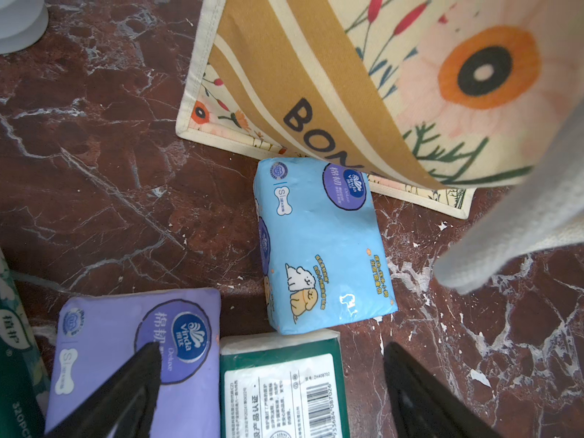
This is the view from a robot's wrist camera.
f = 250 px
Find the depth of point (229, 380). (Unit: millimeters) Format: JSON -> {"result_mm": 157}
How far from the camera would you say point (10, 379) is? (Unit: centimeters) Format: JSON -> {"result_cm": 13.6}
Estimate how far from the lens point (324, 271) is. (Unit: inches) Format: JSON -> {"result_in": 7.6}
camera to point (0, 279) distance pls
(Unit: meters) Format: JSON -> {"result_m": 0.158}
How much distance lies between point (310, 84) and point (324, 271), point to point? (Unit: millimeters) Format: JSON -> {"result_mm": 122}
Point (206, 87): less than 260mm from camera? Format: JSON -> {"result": true}
